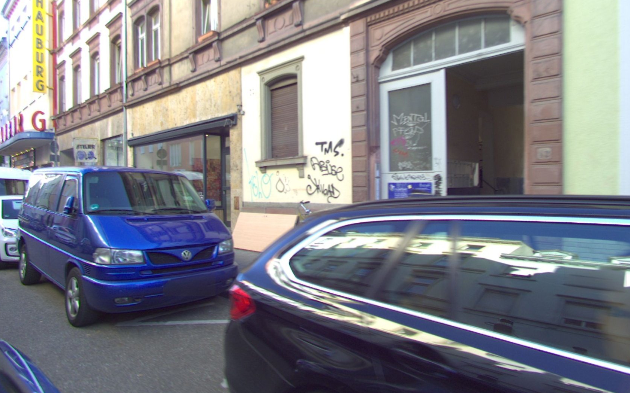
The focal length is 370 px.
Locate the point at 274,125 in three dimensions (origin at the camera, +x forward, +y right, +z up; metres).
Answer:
(8.39, -0.91, 1.55)

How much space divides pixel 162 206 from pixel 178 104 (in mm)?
6956

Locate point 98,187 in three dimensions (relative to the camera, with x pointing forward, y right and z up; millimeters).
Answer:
(5530, -3139, 134)

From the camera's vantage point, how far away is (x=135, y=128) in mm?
13060

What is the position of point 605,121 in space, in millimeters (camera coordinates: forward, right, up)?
(4241, 3390, 856)

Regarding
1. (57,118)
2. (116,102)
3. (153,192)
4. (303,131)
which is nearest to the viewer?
(153,192)

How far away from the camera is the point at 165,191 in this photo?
245 inches

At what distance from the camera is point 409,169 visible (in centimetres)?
750

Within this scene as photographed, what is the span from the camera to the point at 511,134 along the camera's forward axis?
1278cm

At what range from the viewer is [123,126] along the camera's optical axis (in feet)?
45.4

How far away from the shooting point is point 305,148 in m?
7.57

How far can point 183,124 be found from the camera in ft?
35.6

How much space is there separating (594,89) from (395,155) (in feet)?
10.7

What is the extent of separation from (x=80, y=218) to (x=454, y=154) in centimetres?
781

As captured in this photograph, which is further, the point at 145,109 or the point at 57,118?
the point at 57,118

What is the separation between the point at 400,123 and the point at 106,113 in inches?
495

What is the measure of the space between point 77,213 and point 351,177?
13.7 ft

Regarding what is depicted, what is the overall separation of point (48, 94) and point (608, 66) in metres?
24.2

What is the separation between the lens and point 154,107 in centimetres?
1211

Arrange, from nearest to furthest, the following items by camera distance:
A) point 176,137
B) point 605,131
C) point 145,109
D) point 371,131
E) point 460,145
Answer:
point 605,131, point 371,131, point 460,145, point 176,137, point 145,109

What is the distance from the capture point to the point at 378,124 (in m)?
6.49

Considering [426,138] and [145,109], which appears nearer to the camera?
[426,138]
